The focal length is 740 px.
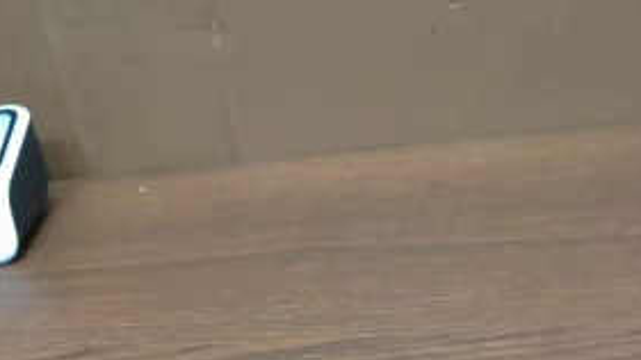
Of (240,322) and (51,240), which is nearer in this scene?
(240,322)

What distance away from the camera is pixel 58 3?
2.002 feet

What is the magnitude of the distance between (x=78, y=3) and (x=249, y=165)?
197mm

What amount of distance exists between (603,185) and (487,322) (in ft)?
0.564

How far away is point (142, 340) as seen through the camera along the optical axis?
1.419ft

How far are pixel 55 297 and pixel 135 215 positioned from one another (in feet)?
0.368

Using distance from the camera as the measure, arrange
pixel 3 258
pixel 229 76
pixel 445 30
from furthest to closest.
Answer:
pixel 229 76, pixel 445 30, pixel 3 258

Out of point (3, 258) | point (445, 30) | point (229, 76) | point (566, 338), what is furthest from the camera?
point (229, 76)

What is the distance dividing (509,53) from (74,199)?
0.382 meters

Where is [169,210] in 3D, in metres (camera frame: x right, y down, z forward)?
(-0.121, 0.025, 0.584)

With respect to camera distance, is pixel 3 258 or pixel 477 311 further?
pixel 3 258

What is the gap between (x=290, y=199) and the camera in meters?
0.569

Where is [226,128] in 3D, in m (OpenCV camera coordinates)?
(-0.082, -0.045, 0.643)

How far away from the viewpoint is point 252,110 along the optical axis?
2.075 feet

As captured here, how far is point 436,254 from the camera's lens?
1.545 ft

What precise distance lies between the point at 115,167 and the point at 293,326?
32.1 centimetres

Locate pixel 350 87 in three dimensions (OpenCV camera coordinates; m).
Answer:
(0.023, -0.076, 0.612)

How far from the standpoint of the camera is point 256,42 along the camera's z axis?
23.79 inches

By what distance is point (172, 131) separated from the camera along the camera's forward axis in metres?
0.651

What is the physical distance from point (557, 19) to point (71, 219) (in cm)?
41.4

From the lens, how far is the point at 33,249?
0.559 m

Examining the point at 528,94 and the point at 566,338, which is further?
the point at 528,94

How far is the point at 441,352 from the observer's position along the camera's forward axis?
0.386 metres
